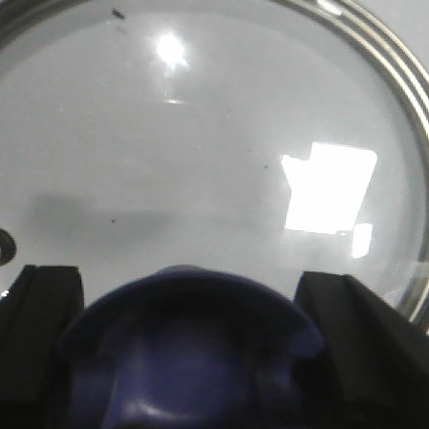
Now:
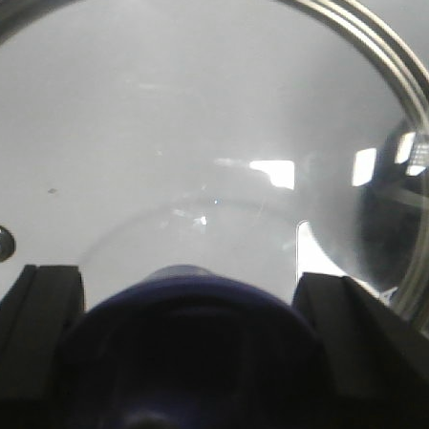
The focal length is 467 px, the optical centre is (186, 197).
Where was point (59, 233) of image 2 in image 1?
[130, 103]
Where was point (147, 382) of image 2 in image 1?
moved
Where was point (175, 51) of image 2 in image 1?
out of view
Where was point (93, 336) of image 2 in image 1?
on the gripper
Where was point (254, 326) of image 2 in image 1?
on the gripper
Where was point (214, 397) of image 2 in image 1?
moved
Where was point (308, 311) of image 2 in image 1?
on the gripper
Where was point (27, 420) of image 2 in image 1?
on the gripper
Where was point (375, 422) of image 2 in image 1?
on the gripper
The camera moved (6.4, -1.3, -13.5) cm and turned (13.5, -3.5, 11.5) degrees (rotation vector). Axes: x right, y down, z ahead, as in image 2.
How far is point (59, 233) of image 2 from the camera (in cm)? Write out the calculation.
Same point in image 1: (130, 103)
Lens distortion: small
Corrected for the turn = (130, 103) rotated by (-13.5, 3.5, -11.5) degrees = (153, 224)
Disparity in x = 153 − 59 = 94 px
Pixels from centre = 153 − 186 = -33 px
Depth = (focal length × move right − pixels from centre × move ahead) ÷ disparity = (467 × 6.4 − (-33) × (-13.5)) ÷ 94 = (2988.8 − 445.5) ÷ 94 = 2543.3 ÷ 94 = 27.1 cm
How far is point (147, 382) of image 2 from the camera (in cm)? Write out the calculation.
Same point in image 1: it moved, so can't triangulate
Estimated depth ≈ 8.7 cm
